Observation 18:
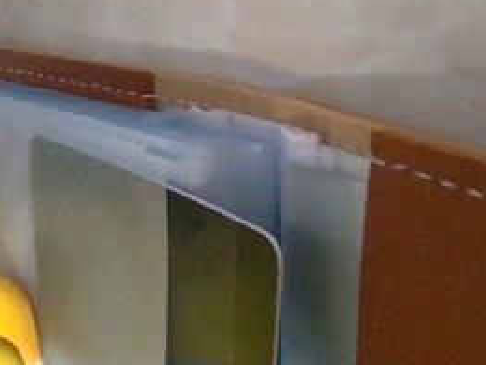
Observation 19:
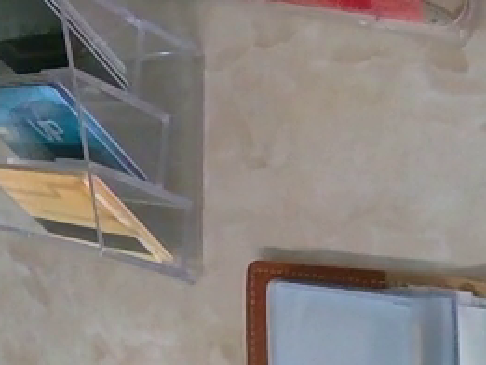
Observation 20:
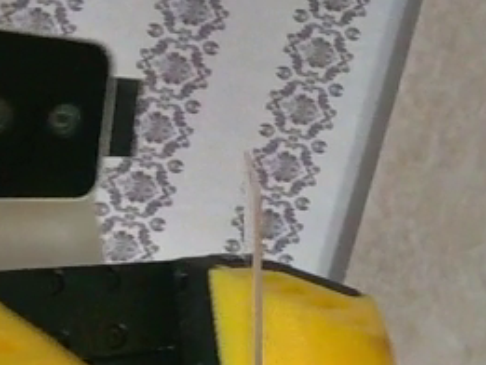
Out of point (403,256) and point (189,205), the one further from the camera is point (189,205).
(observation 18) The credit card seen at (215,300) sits 95 mm from the camera.
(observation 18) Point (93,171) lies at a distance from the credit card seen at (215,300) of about 29 mm.
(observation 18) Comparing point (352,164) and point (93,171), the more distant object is point (93,171).
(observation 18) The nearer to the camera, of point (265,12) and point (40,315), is point (265,12).
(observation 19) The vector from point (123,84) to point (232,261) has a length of 79 mm.
